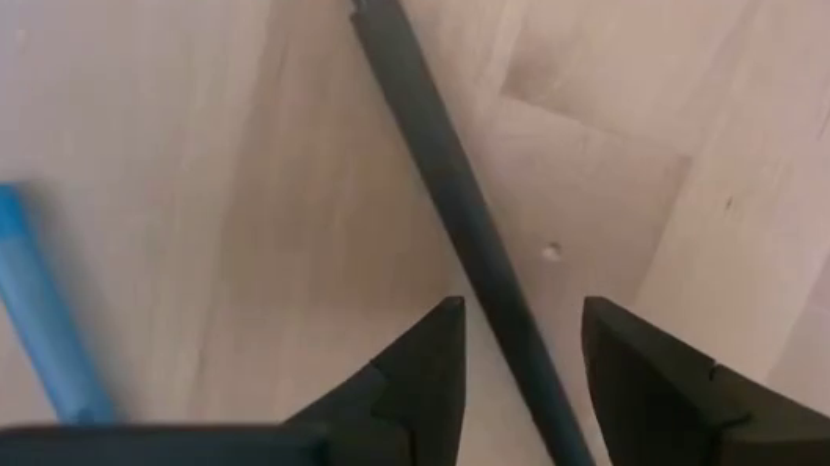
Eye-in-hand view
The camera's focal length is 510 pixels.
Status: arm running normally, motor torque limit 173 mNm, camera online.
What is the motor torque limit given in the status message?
173 mNm
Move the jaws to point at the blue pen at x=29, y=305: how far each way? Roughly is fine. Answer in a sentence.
To center the blue pen at x=29, y=305 on the tool axis, the gripper moves 10 centimetres left and 1 centimetre up.
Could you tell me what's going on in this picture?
A gripper with two dark fingers is looking down at a light wooden surface. A long, thin, dark pen-like stick lies at a slant, running down between the fingers. A blue stick-shaped object is partly in view at the left edge.
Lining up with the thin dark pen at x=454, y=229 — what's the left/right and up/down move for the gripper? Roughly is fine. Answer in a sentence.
In the wrist camera view, aligning the jaws with the thin dark pen at x=454, y=229 takes a move of 1 centimetre left and 2 centimetres up.
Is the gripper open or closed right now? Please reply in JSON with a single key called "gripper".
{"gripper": "open"}
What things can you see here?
Dark pen-like stick, blue stick, wooden surface, gripper fingers
